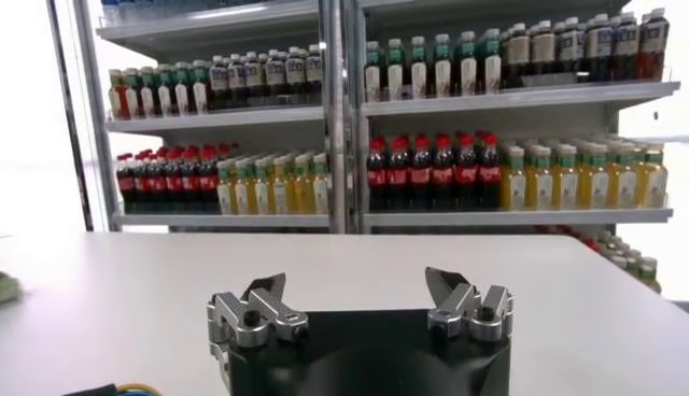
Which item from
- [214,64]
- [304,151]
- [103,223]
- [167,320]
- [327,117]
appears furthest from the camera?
[103,223]

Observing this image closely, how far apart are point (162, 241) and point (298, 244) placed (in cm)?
30.1

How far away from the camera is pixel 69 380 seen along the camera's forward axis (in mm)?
313

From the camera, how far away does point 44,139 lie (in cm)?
210.4

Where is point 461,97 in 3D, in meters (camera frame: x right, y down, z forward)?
(0.337, -0.304, 1.048)

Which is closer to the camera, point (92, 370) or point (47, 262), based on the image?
point (92, 370)

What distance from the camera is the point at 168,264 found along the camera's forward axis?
1.933ft

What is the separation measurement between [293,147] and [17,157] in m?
1.92

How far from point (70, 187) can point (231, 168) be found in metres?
1.56

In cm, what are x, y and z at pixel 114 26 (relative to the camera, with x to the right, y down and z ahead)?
(-86.0, -63.7, 128.5)

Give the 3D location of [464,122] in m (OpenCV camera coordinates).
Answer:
(0.443, -0.294, 1.341)

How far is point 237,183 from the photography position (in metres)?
1.24

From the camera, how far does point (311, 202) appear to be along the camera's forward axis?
1.21 meters

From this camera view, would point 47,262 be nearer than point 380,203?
Yes

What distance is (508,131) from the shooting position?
133.3 centimetres

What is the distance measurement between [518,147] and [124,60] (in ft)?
6.47

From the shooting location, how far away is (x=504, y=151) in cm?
109.9

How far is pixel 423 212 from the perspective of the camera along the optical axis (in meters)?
1.12

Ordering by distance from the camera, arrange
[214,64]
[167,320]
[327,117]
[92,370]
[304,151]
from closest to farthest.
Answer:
[92,370]
[167,320]
[327,117]
[214,64]
[304,151]

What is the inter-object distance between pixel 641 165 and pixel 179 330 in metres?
1.20

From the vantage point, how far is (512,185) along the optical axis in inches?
41.42

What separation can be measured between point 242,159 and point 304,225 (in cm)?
33.6

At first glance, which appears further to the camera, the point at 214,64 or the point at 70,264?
the point at 214,64
